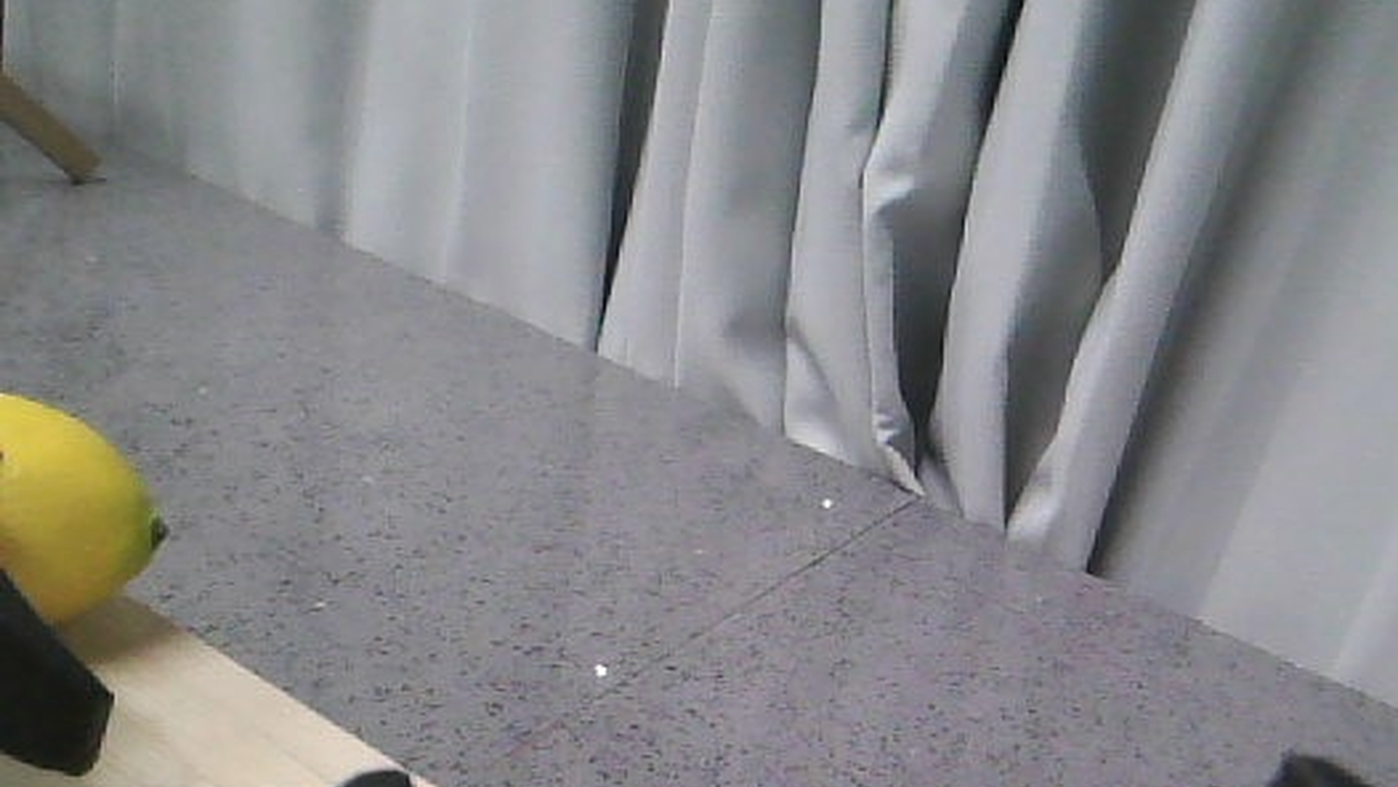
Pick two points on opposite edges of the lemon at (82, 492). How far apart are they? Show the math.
Actual size ≈ 4.9 cm
Opposite edges: (82, 424), (82, 612)
Size in the image = 612 - 424 = 188 px
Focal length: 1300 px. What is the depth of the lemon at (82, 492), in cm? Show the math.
Depth = focal length · actual size / size in the image = 1300 · 4.9 / 188 = 33.9 cm
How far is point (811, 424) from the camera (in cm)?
64.6
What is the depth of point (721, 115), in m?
0.599
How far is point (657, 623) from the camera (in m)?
0.466
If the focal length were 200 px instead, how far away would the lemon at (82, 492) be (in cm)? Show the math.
Depth = focal length · actual size / size in the image = 200 · 4.9 / 188 = 5.2 cm
